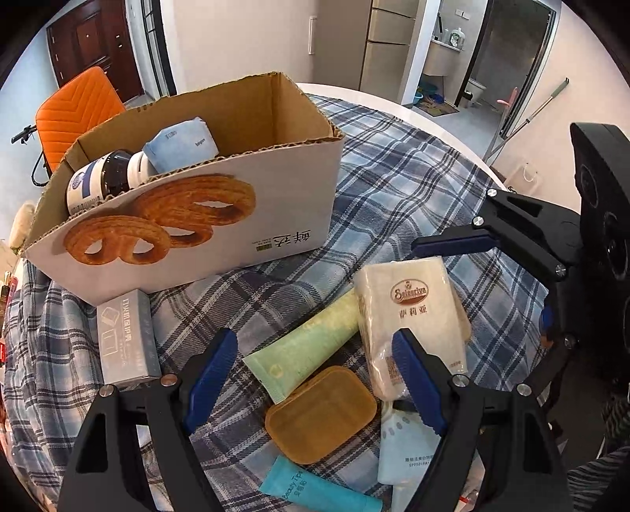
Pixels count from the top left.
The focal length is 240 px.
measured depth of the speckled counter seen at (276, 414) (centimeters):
no speckled counter in view
Euclidean the surface at (300, 415)–the open cardboard box seen at (221, 236) (centimeters):
11
nearer item, the plaid-clothed counter seen at (414, 189) vs the surface at (208, 336):
surface at (208, 336)
